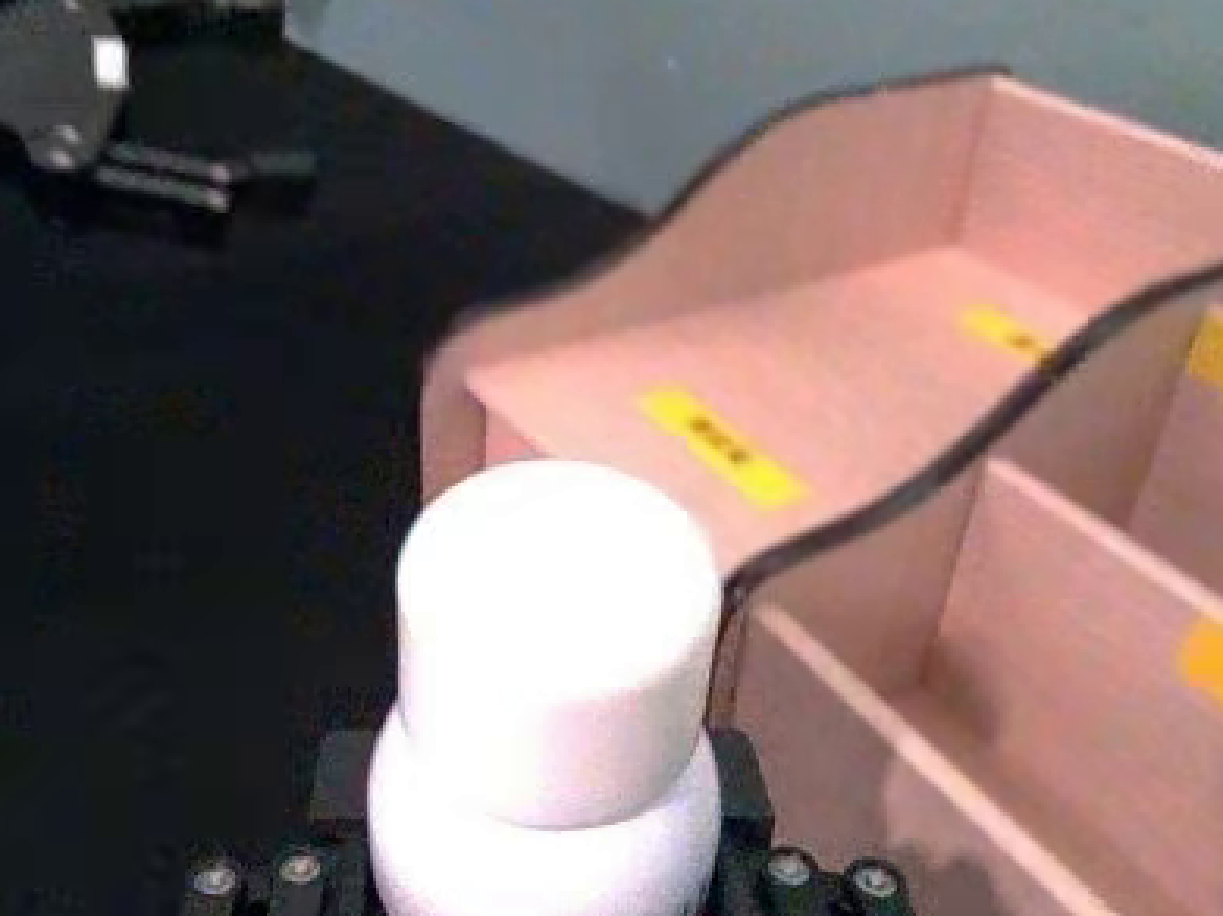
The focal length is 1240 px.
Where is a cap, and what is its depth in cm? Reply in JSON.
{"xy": [559, 591], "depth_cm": 12.3}
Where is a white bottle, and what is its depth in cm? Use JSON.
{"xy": [544, 801], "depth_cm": 12.3}
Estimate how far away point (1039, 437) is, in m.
0.25
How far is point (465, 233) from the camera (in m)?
0.58
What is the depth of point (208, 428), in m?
0.44
